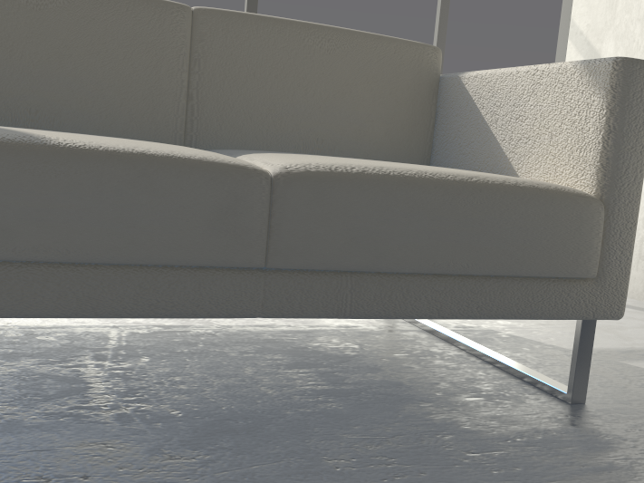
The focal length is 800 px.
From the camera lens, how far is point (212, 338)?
1617 mm

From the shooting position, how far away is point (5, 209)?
970 millimetres

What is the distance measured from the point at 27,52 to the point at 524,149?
36.8 inches

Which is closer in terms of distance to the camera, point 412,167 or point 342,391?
point 412,167

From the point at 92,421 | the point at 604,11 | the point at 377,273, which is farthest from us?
the point at 604,11

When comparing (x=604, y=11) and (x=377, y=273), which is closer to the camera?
(x=377, y=273)

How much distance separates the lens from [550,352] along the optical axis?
5.69 ft

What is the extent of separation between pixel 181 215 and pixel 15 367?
0.48 metres

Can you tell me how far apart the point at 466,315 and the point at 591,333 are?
265mm

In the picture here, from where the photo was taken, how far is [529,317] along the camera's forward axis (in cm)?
128

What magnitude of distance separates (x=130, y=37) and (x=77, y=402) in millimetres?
740

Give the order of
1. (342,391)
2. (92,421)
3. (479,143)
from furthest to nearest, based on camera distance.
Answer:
(479,143), (342,391), (92,421)

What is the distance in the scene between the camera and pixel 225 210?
1066 millimetres

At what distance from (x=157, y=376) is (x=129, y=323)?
376 mm

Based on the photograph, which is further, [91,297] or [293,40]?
[293,40]

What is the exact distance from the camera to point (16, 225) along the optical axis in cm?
98

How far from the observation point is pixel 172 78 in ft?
5.30

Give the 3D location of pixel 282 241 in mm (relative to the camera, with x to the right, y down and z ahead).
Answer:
(-54, 0, 1102)

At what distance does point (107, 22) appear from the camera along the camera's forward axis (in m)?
1.56

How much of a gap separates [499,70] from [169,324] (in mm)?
858

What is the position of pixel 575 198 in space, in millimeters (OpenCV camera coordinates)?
(408, -69, 1271)

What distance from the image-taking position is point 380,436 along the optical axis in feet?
3.70

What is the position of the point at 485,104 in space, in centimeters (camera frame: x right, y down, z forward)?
(34, -28, 165)
